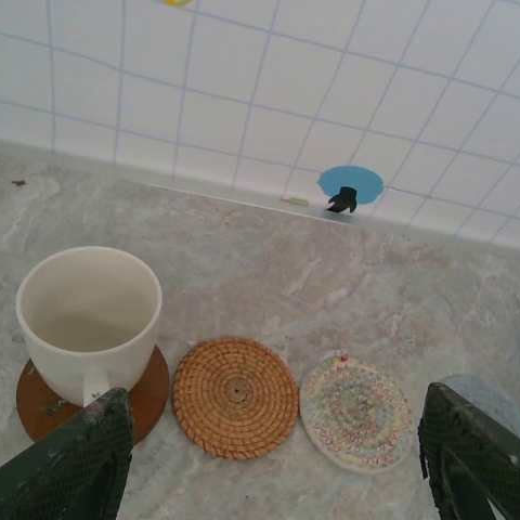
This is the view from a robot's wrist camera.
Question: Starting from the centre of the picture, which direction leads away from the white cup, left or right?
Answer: right

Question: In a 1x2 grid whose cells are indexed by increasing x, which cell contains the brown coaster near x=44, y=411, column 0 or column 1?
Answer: column 0

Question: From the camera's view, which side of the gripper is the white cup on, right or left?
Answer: left

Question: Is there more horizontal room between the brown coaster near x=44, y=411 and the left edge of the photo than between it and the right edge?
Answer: no

